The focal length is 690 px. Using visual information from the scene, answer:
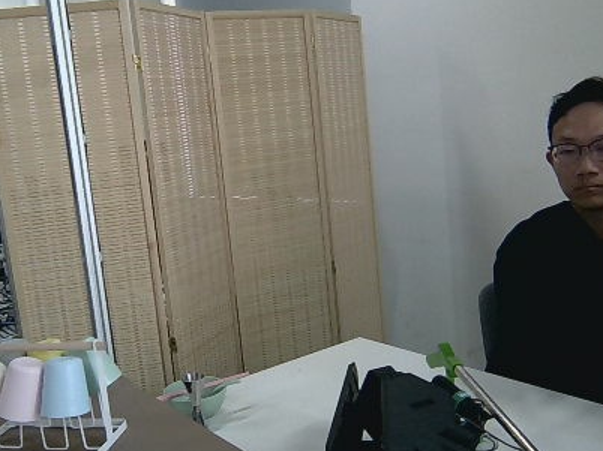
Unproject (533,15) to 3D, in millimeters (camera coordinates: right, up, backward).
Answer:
(839, 764, -2631)

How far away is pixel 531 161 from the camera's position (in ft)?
8.992

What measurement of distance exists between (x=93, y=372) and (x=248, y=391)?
0.508 metres

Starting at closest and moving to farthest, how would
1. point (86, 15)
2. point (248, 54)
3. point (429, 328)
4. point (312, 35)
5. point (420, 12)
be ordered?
point (86, 15) → point (248, 54) → point (312, 35) → point (420, 12) → point (429, 328)

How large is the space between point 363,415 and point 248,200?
1.352 meters

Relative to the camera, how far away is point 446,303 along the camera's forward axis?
3188 millimetres

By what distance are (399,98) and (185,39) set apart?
4.527 feet

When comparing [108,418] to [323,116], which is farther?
[323,116]

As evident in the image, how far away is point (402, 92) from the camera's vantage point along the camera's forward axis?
10.394 feet

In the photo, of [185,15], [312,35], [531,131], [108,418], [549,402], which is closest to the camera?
[108,418]

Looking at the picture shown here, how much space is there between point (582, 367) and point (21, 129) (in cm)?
144.8

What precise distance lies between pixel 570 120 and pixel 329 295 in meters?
1.260

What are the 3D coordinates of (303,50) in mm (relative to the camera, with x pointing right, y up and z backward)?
(6, 598, -2391)

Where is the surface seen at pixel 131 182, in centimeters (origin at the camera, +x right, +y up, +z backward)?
(-46.0, 11.8, -184.7)

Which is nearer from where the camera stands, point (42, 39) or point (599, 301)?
point (599, 301)

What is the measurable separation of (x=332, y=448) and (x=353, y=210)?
1.732 meters

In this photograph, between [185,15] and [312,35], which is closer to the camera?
[185,15]

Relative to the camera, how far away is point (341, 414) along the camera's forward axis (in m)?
1.038

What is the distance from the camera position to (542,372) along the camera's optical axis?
59.88 inches

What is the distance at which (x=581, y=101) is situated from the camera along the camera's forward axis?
1.446m

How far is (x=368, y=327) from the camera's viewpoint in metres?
2.742

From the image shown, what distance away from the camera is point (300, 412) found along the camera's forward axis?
4.599ft

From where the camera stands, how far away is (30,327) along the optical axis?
1.832 meters
